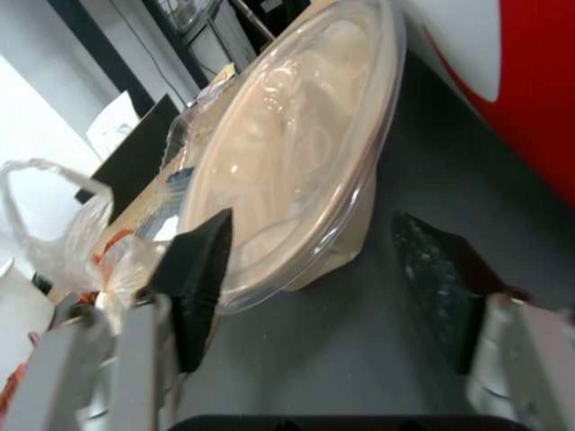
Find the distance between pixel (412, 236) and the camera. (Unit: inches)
The camera is separated from pixel (412, 236) by 4.4 in.
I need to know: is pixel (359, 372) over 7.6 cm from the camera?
Yes
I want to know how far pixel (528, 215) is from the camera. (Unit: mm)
The camera is separated from pixel (528, 215) by 133 mm.
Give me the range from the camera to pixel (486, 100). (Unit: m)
The distance from the camera to pixel (486, 100) is 0.130 m.
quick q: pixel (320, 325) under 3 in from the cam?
No
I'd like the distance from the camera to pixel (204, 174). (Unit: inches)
The camera is separated from pixel (204, 174) by 8.0 in.
